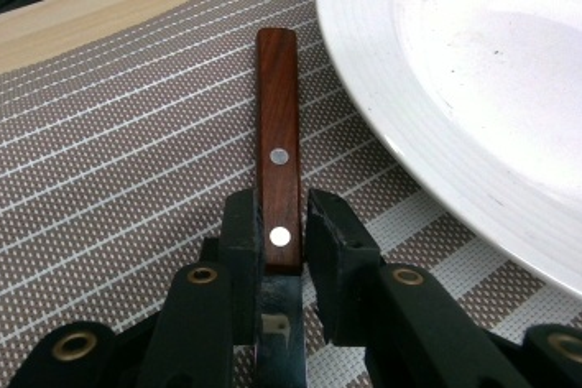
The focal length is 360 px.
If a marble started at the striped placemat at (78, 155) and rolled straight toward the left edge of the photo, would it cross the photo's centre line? no
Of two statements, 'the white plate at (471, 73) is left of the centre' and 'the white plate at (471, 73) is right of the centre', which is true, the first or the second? the second
